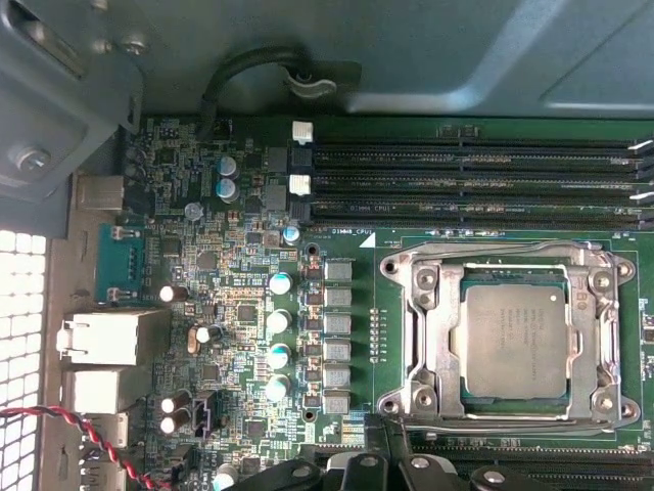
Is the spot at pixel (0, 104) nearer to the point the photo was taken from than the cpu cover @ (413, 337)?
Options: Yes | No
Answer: Yes
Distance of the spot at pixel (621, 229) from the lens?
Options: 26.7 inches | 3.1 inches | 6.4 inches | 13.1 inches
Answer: 6.4 inches
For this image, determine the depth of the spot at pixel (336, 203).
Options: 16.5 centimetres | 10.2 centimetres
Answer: 16.5 centimetres
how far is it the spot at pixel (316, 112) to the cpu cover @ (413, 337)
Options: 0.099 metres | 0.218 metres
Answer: 0.099 metres
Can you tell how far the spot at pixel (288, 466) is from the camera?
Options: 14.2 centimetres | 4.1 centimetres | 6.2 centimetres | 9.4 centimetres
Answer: 9.4 centimetres
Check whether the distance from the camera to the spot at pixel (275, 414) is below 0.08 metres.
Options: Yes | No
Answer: No
